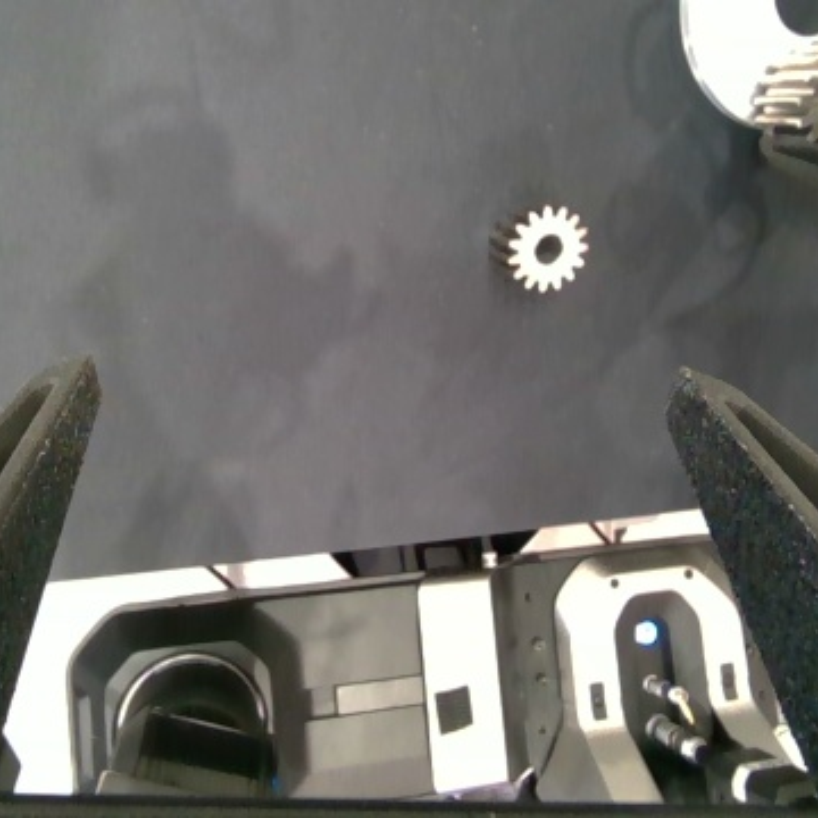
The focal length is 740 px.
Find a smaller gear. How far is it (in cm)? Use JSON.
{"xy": [537, 246], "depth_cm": 37.2}
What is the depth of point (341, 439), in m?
0.407
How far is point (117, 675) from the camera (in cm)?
45.3
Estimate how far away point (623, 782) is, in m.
0.496
